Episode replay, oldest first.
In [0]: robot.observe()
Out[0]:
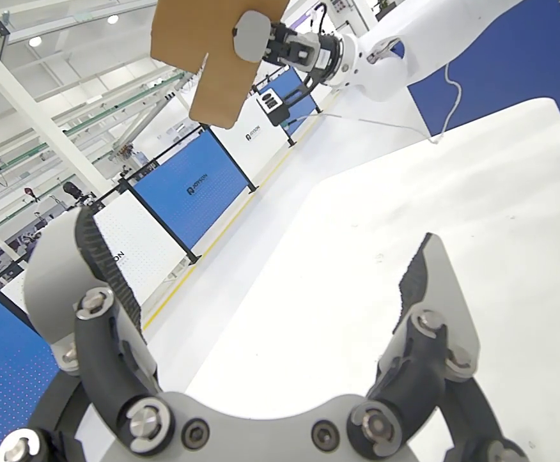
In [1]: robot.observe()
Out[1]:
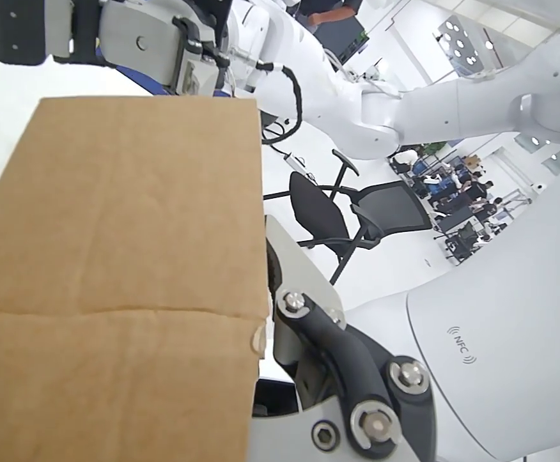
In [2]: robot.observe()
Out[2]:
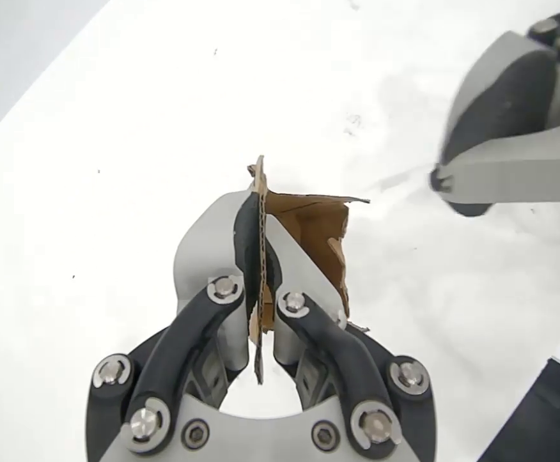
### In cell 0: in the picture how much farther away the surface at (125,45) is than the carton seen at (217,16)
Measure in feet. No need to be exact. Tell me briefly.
About 16 ft.

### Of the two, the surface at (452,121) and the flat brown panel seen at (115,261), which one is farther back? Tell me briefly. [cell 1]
The surface at (452,121) is the more distant one.

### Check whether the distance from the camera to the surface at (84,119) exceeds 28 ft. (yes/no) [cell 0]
No

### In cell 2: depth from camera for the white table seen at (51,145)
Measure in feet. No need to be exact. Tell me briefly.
Maybe 1 ft.

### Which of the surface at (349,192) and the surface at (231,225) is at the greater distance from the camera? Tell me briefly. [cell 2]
The surface at (349,192) is the farther one.

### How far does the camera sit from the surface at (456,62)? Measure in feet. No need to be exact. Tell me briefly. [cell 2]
Roughly 1 ft from the viewpoint.

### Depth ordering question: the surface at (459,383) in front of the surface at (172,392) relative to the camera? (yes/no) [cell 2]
No

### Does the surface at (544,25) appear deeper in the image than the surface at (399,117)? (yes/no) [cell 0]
No

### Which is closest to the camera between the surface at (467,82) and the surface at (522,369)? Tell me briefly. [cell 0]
The surface at (522,369) is nearer the lens.

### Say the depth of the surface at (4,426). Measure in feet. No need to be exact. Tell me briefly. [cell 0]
Its depth is about 7 ft.

